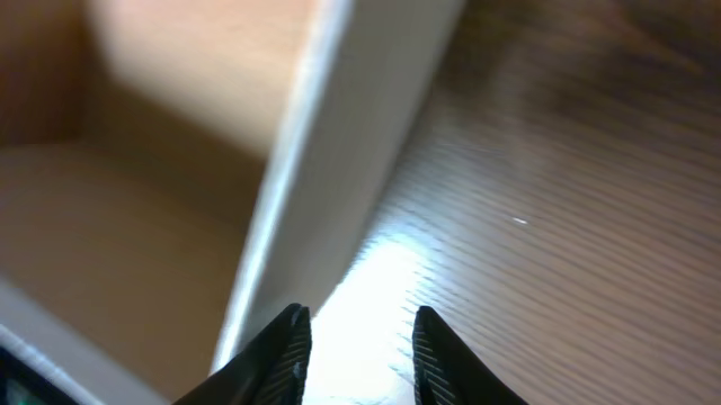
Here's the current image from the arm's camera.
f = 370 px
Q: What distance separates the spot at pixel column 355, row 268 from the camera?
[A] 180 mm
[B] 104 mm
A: A
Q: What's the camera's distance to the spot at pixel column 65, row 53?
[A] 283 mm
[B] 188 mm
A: B
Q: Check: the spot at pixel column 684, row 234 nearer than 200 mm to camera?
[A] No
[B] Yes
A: B
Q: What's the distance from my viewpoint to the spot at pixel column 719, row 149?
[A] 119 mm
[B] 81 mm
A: A
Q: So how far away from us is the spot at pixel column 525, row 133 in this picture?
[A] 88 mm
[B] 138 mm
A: B
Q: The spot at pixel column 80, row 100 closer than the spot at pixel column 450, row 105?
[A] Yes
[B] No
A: B
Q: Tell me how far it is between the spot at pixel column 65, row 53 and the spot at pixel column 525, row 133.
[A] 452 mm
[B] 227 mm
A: B
